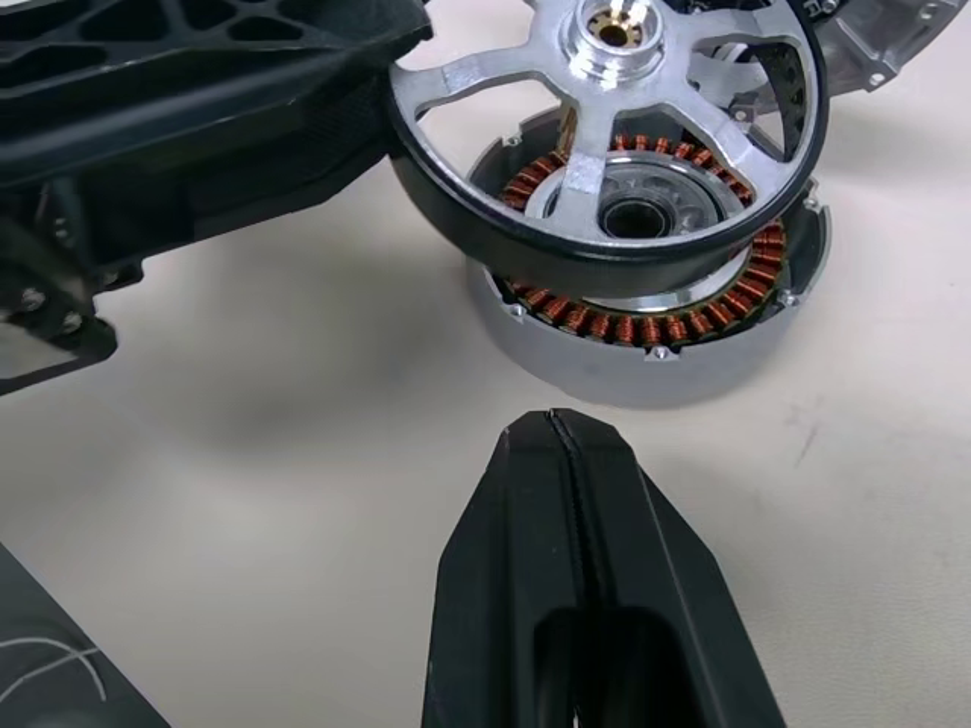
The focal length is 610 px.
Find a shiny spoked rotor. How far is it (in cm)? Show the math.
Pixel: (615, 56)
Endpoints: (401, 148), (818, 148)
Span in pixels = 818 − 401 = 417 px
Physical span ≈ 7.1 cm
Distance = focal length × physical span ÷ span in pixels = 610 × 7.1 ÷ 417 = 10.4 cm
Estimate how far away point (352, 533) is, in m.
0.145
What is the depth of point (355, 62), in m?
0.086
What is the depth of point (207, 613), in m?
0.140
